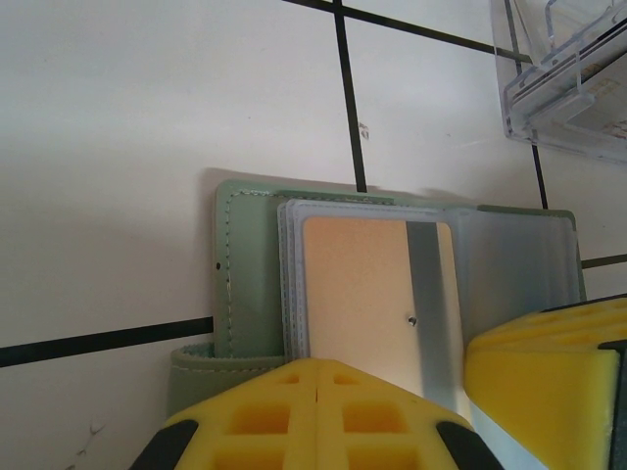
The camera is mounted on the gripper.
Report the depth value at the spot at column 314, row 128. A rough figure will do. 12 centimetres
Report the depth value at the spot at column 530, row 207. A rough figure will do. 17 centimetres
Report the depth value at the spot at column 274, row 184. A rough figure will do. 11 centimetres
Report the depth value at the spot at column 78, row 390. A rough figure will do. 8 centimetres
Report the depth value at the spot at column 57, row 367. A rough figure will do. 8 centimetres
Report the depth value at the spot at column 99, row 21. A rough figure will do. 10 centimetres
